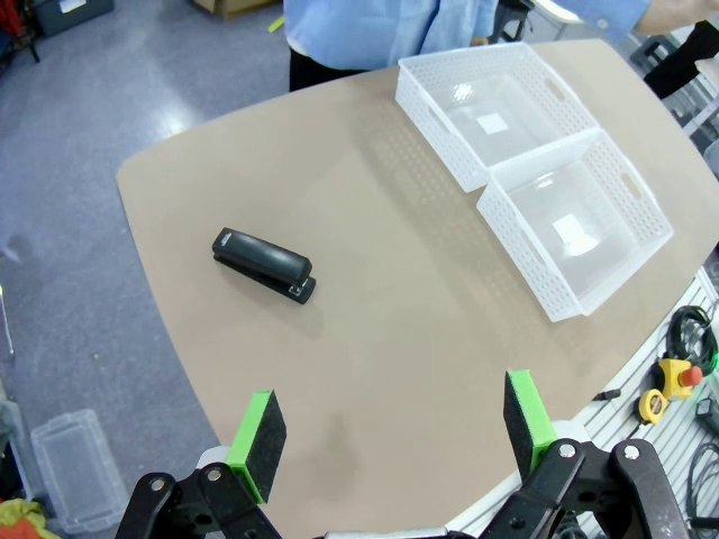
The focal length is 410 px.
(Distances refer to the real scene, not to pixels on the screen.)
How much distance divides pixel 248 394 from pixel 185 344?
0.293 ft

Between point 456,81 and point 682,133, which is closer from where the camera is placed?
point 456,81

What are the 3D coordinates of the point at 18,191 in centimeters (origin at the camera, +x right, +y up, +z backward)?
(-156.8, 38.8, -136.0)

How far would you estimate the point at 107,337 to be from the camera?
49.14 inches

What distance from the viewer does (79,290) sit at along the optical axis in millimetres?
1285

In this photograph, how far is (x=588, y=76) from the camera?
2.458ft

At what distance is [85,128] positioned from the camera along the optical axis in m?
1.525

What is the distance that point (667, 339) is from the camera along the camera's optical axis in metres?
0.696

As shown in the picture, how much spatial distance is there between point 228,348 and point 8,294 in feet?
4.954

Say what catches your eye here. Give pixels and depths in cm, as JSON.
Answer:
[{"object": "baskets", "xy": [537, 185], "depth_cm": 58.2}]

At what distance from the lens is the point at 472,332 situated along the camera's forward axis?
0.478m

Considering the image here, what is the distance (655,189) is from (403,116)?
21.06 inches

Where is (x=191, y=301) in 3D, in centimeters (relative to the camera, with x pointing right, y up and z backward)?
(-19.2, -2.9, -43.3)

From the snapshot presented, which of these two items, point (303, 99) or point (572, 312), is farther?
point (303, 99)

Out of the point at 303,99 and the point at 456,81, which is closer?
the point at 303,99

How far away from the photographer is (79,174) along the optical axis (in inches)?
56.84

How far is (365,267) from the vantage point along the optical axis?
19.06 inches

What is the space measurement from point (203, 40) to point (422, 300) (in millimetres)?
2060
